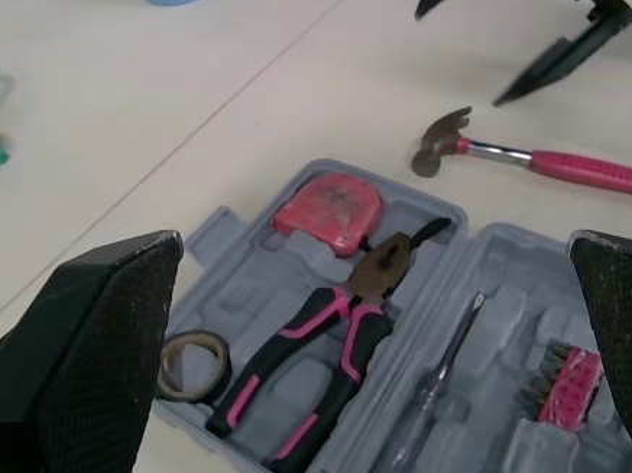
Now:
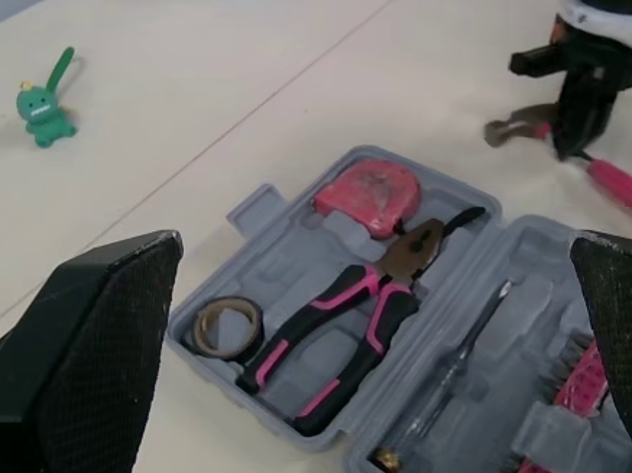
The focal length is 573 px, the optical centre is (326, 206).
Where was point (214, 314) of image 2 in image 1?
[176, 352]
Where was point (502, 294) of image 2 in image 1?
[475, 307]
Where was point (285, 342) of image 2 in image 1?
[255, 376]
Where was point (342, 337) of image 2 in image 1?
[315, 366]
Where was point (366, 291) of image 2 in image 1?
[336, 315]
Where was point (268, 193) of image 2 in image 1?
[224, 216]
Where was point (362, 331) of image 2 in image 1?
[336, 358]
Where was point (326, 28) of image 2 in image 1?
[269, 36]
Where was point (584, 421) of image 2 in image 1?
[572, 436]
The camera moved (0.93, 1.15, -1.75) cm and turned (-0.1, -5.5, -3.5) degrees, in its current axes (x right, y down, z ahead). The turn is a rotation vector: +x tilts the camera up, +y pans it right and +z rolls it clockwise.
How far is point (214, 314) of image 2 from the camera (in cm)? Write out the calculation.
Same point in image 1: (176, 352)
Lens distortion: small
Corrected for the turn = (176, 352) rotated by (0.1, 5.5, 3.5) degrees = (225, 340)
Disparity in y = 340 - 314 = 26 px
Pixels from centre = 340 - 206 = 134 px
Depth = (focal length × move down - pixels from centre × move ahead) / disparity = (573 × 1.15 - 134 × (-1.75)) / 26 = (658.95 - (-234.5)) / 26 = 893.45 / 26 = 34.4 cm
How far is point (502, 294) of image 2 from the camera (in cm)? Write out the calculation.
Same point in image 1: (475, 307)
Lens distortion: small
Corrected for the turn = (475, 307) rotated by (0.1, 5.5, 3.5) degrees = (529, 320)
Disparity in x = 529 - 502 = 27 px
Pixels from centre = 529 - 326 = 203 px
Depth = (focal length × move right - pixels from centre × move ahead) / disparity = (573 × 0.93 - 203 × (-1.75)) / 27 = (532.89 - (-355.25)) / 27 = 888.14 / 27 = 32.9 cm
